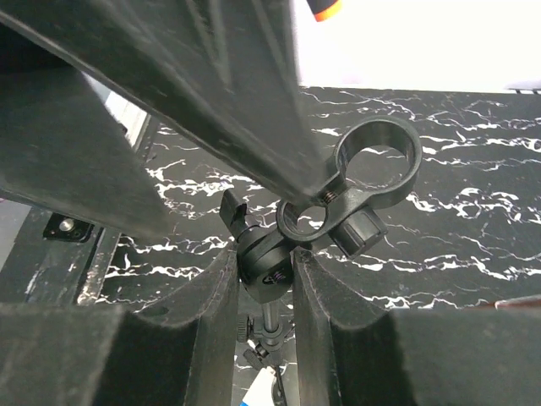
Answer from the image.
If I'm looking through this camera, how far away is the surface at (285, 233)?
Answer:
11.7 cm
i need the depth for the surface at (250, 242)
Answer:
12.6 cm
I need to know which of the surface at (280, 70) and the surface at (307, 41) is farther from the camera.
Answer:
the surface at (307, 41)
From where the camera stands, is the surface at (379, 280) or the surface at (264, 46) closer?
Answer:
the surface at (264, 46)
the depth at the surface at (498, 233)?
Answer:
45.4 cm
